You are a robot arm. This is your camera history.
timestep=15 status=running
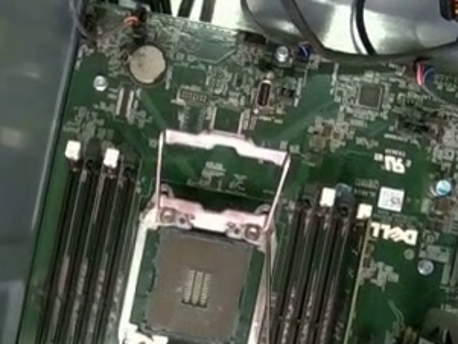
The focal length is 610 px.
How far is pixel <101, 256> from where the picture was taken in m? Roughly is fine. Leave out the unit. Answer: 0.32
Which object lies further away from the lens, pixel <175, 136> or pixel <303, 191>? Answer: pixel <303, 191>
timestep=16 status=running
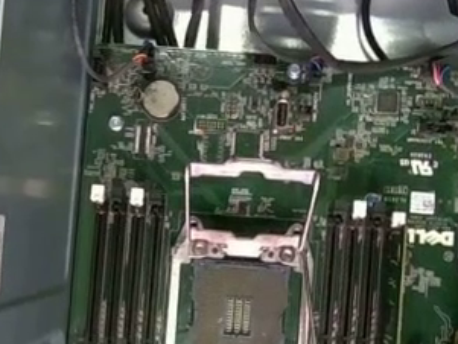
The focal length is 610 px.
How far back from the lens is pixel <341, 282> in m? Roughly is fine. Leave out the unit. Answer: 0.32
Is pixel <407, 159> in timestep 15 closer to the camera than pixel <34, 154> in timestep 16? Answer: No
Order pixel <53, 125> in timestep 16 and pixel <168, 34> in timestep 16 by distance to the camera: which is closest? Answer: pixel <53, 125> in timestep 16
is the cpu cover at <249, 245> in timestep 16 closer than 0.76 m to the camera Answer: Yes
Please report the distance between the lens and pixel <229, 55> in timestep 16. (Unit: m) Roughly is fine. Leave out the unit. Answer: 0.33
